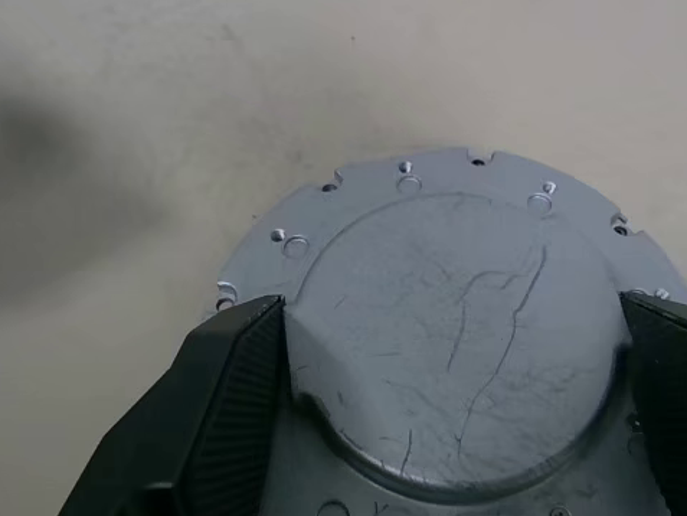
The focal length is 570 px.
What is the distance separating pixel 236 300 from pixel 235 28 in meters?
0.13

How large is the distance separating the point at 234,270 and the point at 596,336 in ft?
0.21

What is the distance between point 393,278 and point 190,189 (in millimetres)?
90

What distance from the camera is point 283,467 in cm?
8.7

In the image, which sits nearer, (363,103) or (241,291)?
(241,291)

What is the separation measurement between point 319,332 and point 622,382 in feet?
0.16

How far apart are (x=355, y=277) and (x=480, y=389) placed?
0.093 feet

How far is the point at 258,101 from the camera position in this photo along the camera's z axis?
0.18 metres

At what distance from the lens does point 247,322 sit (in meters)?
0.08

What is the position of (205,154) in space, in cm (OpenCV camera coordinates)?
(-4.1, -3.1, 17.3)

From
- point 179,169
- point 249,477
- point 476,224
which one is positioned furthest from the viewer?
point 179,169

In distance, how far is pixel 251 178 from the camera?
0.17m

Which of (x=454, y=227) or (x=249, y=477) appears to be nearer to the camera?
(x=249, y=477)

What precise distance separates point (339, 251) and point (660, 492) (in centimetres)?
6.3

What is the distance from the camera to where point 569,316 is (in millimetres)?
91

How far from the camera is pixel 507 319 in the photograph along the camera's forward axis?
92 mm

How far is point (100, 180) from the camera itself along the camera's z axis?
171mm

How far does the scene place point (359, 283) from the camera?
0.10 m

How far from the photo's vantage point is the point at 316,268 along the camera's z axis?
0.10 metres

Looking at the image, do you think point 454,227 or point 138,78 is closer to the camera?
point 454,227

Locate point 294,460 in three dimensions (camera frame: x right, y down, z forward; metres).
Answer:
(-0.007, 0.031, 0.088)

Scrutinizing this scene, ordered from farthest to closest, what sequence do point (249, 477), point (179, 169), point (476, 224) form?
point (179, 169) → point (476, 224) → point (249, 477)

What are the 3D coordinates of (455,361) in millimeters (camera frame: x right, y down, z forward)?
(18, 16, 89)
